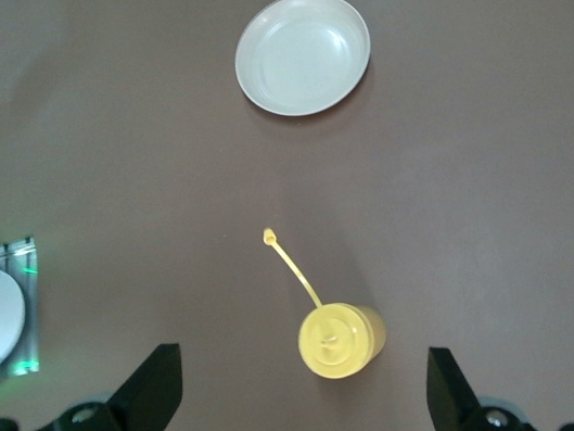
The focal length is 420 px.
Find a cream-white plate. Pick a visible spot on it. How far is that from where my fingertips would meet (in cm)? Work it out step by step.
Where the fingertips would meet: at (308, 356), depth: about 16.4 cm
Cream-white plate: at (303, 50), depth: about 62.3 cm
Forward = object depth - fingertip depth = 62.3 - 16.4 = 45.9 cm
Right of the fingertips: about -3.7 cm
Down from the fingertips: about -28.7 cm
Straight-line distance = sqrt(forward^2 + right^2 + down^2) = sqrt(45.9^2 + (-3.7)^2 + (-28.7)^2) = 54.3 cm
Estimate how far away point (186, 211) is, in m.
0.60
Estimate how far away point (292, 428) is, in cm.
49.9
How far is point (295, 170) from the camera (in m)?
0.58
